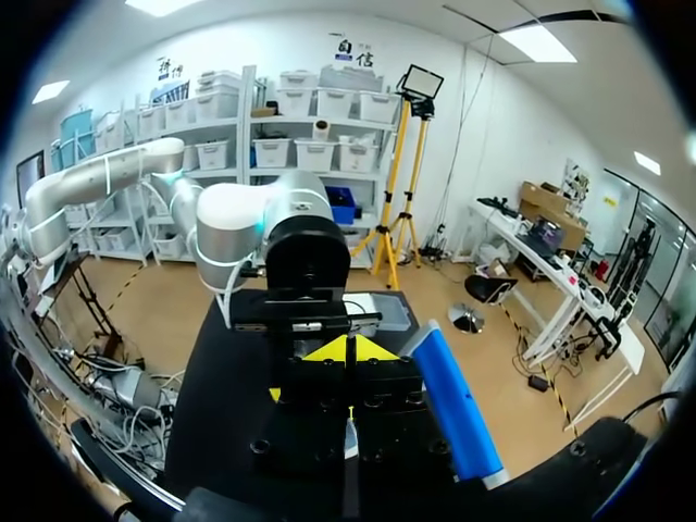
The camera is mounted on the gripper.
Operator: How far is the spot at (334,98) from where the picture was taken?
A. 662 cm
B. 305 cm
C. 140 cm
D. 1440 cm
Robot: C
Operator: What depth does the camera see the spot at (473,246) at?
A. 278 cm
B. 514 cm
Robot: A
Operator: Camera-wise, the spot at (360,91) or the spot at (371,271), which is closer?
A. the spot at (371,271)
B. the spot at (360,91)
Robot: B
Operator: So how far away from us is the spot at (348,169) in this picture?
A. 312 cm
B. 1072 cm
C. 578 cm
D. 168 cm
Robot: D
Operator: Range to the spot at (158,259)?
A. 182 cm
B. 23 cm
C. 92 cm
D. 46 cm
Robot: A
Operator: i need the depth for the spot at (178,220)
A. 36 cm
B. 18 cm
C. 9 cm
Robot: A
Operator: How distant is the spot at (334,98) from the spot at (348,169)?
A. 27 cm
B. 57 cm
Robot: B
